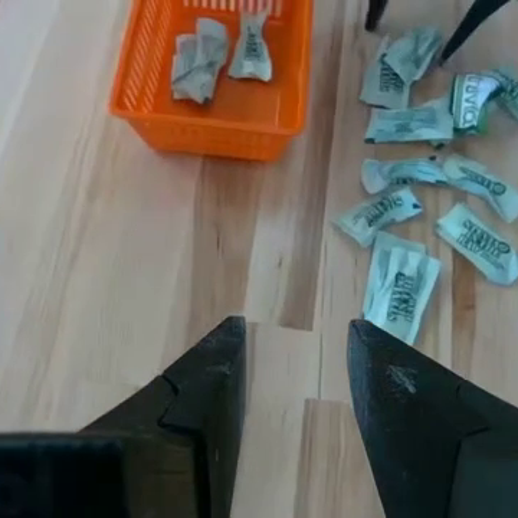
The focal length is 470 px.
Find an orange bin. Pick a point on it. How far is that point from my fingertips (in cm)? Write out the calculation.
Where the fingertips would meet: at (304, 345), depth ≈ 11.0 cm
Orange bin: at (246, 127), depth ≈ 26.3 cm
Ahead = object depth − fingertip depth = 26.3 − 11.0 = 15.3 cm
Right of the fingertips ≈ -1.8 cm
Down from the fingertips ≈ -9.6 cm
Total distance = √(ahead² + right² + down²) = √(15.3² + (-1.8)² + (-9.6)²) = 18.2 cm
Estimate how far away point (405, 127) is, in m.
0.32
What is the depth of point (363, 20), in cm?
36.2
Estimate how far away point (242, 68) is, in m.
0.33
